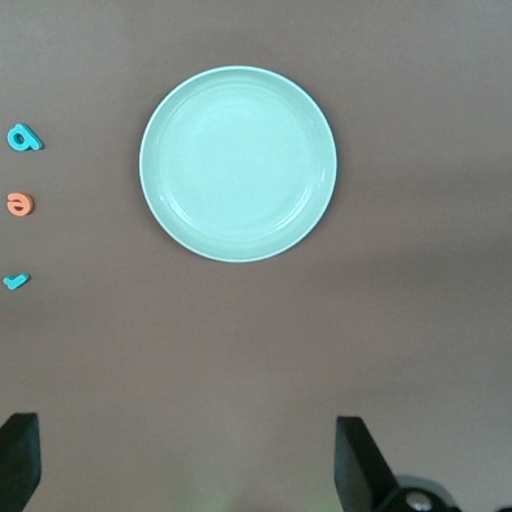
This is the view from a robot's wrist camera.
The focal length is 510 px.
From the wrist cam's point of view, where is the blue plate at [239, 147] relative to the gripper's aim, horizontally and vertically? 1.1 in right, 4.6 in up
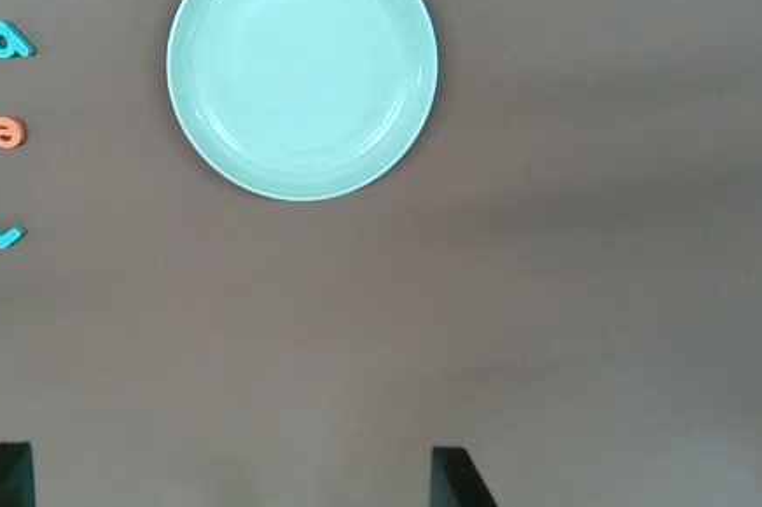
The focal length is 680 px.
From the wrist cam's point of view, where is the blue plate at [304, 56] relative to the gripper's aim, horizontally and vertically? 1.2 in right, 5.5 in up
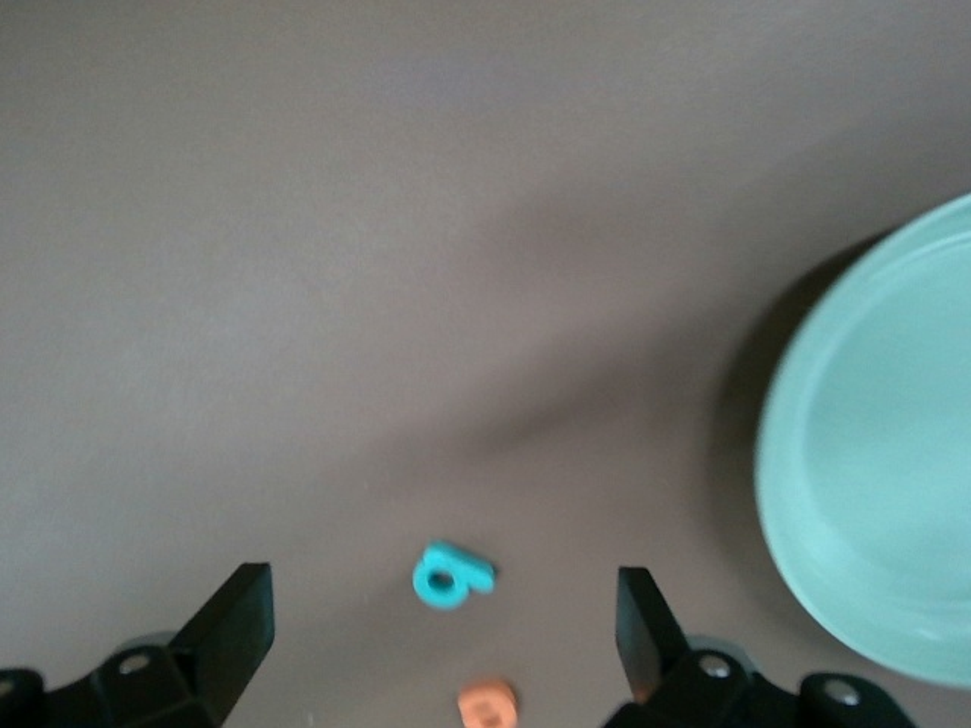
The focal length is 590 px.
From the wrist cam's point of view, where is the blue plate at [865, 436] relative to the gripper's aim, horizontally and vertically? 6.4 in right, 0.9 in up
